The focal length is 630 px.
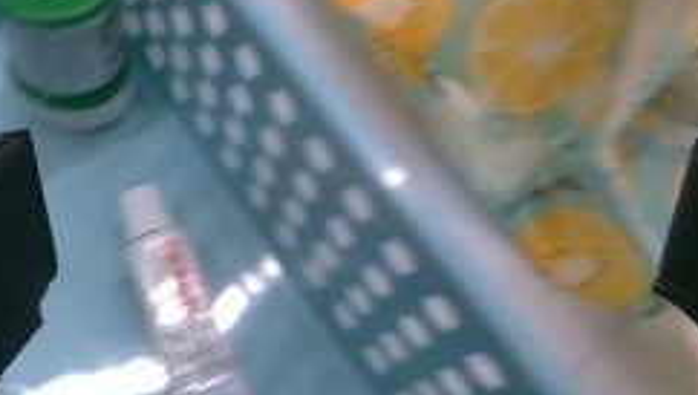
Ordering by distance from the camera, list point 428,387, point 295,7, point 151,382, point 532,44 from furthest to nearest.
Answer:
point 295,7 > point 532,44 > point 151,382 > point 428,387

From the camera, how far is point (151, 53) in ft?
0.666

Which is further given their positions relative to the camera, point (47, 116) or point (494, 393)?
point (47, 116)

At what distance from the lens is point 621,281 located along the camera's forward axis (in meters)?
0.209

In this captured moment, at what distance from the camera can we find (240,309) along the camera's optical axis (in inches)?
7.62

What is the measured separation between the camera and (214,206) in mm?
206

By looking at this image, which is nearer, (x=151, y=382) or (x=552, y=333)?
(x=151, y=382)

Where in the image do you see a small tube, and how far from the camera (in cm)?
[194,367], 16.5 cm

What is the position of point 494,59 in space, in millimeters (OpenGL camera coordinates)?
(47, 45, -207)

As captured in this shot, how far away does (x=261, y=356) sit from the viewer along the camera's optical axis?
189mm

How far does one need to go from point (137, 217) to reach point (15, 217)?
4.33 inches

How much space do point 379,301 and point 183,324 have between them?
55mm

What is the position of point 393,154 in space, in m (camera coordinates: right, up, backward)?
(0.016, 0.016, -0.232)

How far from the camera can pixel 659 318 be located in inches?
8.86

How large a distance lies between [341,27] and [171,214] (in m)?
0.104

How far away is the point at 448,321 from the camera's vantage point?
5.28 inches

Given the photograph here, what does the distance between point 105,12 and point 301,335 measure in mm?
111

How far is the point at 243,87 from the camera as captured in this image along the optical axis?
16.0 cm
